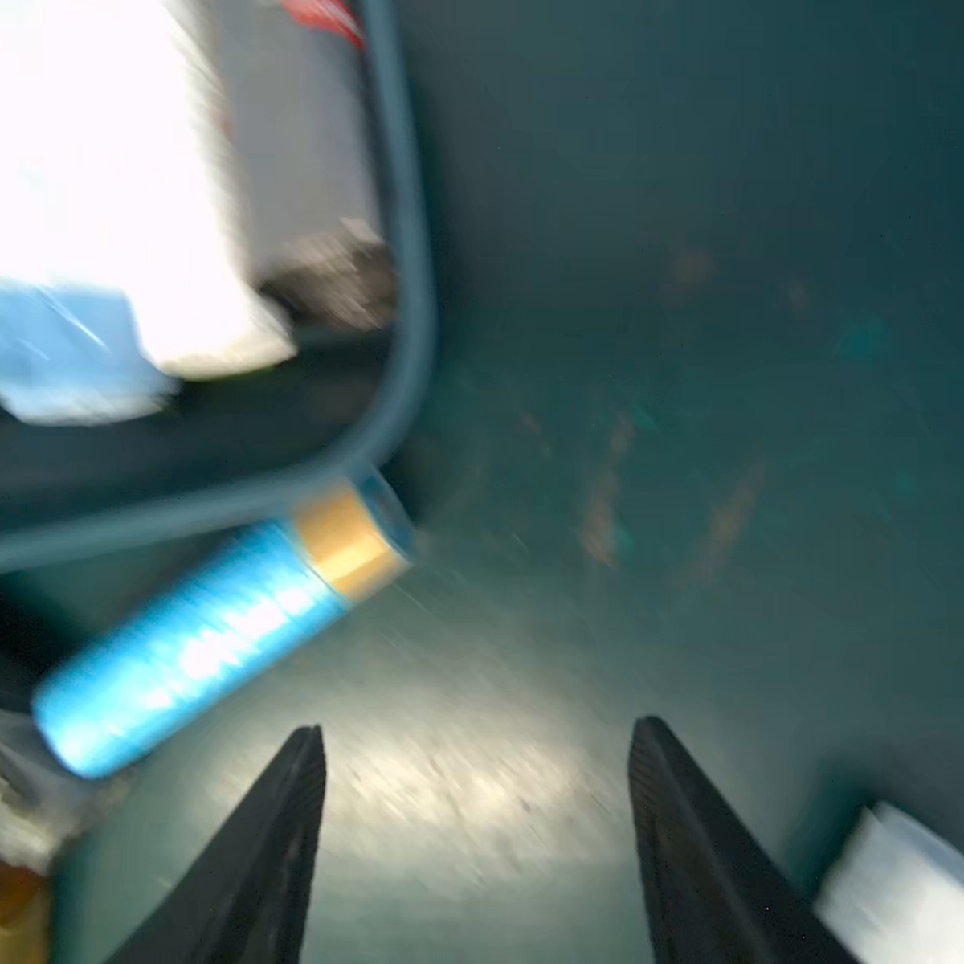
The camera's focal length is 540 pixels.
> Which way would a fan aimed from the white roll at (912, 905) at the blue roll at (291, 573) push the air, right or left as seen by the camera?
left
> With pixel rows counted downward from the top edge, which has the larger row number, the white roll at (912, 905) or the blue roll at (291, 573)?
the white roll
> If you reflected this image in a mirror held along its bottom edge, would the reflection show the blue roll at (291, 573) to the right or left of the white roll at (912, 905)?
left
